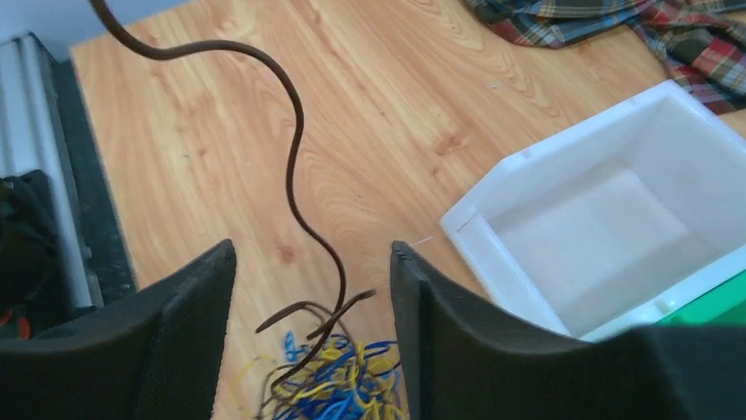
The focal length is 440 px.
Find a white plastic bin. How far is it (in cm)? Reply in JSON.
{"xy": [611, 221], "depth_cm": 33.7}
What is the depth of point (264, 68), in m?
0.450
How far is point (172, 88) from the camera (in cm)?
44.7
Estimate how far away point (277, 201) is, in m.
0.372
